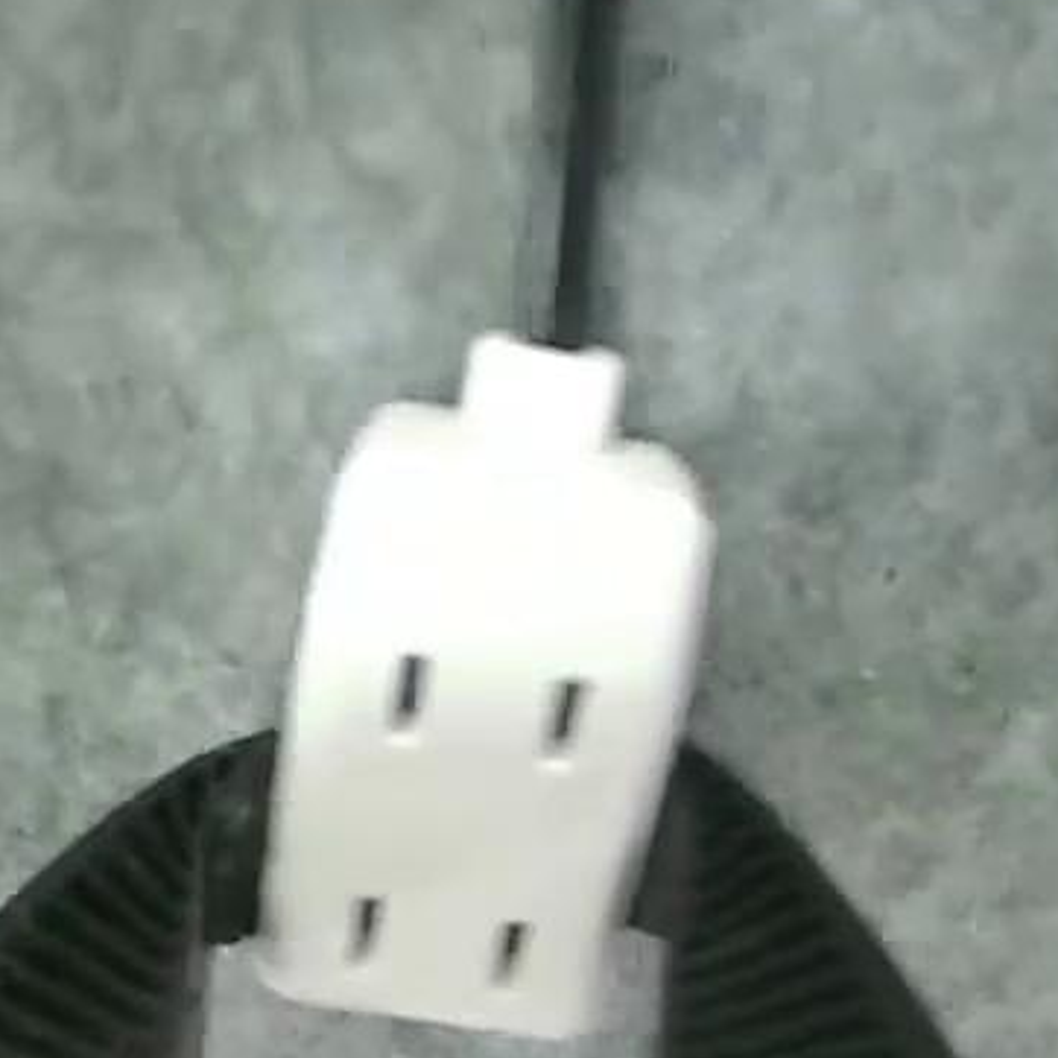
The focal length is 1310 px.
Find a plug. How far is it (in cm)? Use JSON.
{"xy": [512, 565], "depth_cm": 10.3}
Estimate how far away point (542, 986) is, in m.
0.11
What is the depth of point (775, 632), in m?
0.12
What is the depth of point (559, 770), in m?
0.11
